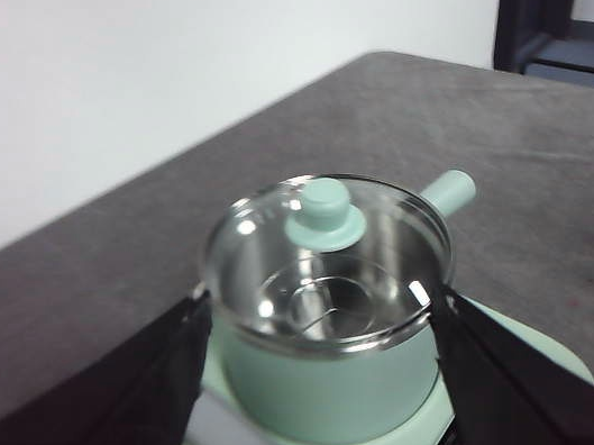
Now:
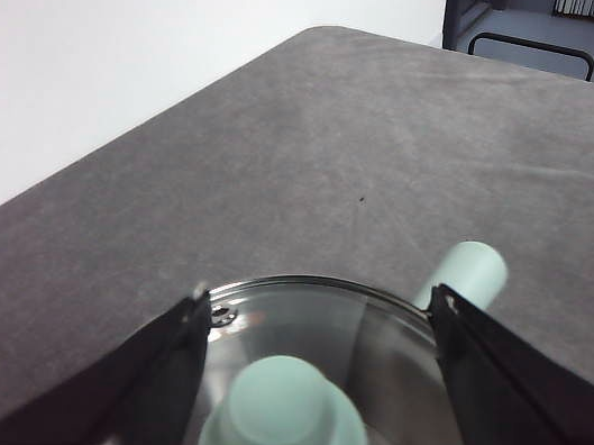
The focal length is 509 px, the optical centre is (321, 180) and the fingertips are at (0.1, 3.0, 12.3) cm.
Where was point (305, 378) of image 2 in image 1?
[338, 185]
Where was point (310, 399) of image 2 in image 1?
[339, 192]
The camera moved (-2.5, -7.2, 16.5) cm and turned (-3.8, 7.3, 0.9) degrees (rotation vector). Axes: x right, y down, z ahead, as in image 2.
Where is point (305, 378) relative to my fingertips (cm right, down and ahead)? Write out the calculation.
Match in image 1: (338, 185)
Lens distortion: small
Without the rotation = (338, 185) rotated by (3.8, -7.3, -0.9) degrees = (273, 151)
Disparity in y = 151 - 378 = -227 px
Pixels from centre = 151 - 180 = -29 px
Depth = (focal length * move down - pixels from centre * move ahead) / disparity = (509 * (-7.2) - (-29) * 16.5) / (-227) = (-3664.8 - (-478.5)) / (-227) = -3186.3 / (-227) = 14.0 cm
Right of the camera = (x - centre x) * depth / focal length = (305 - 321) * 14.0 / 509 = -0.4 cm
Down from the camera = (y - centre y) * depth / focal length = (378 - 180) * 14.0 / 509 = 5.4 cm
From the fingertips = (right, down, depth) - fingertips = (-0.4, 5.4, 14.0) - (0.1, 3.0, 12.3) = (-0.5, 2.4, 1.7) cm
If I closed now, would that point be between the fingertips? no
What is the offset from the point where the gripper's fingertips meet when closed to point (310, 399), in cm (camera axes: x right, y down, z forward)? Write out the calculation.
Match in image 1: (339, 192)
Lens distortion: small
Without the rotation = (339, 192) rotated by (3.8, -7.3, -0.9) degrees = (274, 158)
Disparity in y = 158 - 399 = -241 px
Pixels from centre = 158 - 180 = -22 px
Depth = (focal length * move down - pixels from centre * move ahead) / disparity = (509 * (-7.2) - (-22) * 16.5) / (-241) = (-3664.8 - (-363)) / (-241) = -3301.8 / (-241) = 13.7 cm
Right of the camera = (x - centre x) * depth / focal length = (310 - 321) * 13.7 / 509 = -0.3 cm
Down from the camera = (y - centre y) * depth / focal length = (399 - 180) * 13.7 / 509 = 5.9 cm
From the fingertips = (right, down, depth) - fingertips = (-0.3, 5.9, 13.7) - (0.1, 3.0, 12.3) = (-0.4, 2.9, 1.4) cm
If I closed now, would that point be between the fingertips? no
